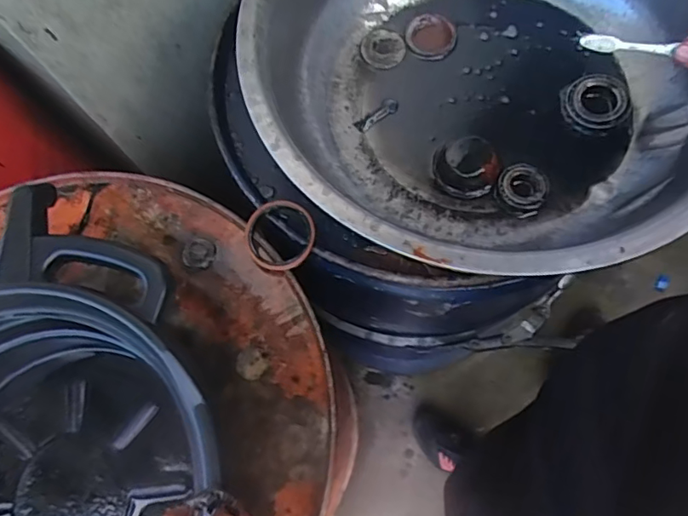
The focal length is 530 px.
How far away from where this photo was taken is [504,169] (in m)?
0.591

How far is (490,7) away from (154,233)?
0.503 meters

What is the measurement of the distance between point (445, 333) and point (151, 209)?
459mm

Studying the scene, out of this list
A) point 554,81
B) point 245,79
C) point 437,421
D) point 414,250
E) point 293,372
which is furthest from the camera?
point 437,421

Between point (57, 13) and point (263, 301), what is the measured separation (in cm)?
39.5

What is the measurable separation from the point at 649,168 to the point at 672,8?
0.175 metres

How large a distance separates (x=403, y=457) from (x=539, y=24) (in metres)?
1.010

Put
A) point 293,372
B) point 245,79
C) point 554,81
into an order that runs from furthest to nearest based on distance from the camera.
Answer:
point 554,81 > point 293,372 > point 245,79

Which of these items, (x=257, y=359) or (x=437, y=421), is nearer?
(x=257, y=359)

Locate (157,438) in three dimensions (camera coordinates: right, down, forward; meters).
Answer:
(-0.190, 0.184, 0.543)

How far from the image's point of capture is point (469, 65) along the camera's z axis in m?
0.649

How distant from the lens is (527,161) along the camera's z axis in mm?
597

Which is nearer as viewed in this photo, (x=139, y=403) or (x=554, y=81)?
(x=139, y=403)

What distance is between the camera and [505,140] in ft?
1.989

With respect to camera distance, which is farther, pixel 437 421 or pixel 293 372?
pixel 437 421

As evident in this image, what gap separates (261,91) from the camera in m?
0.495

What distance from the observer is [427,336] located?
0.816 meters

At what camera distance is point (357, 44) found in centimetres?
66.8

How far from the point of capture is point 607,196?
0.582 meters

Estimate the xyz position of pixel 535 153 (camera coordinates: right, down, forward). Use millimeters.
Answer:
(217, -118, 604)

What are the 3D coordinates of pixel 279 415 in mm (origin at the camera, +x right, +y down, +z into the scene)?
(-65, 160, 541)

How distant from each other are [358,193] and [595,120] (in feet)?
0.923

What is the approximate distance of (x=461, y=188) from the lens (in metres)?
0.589
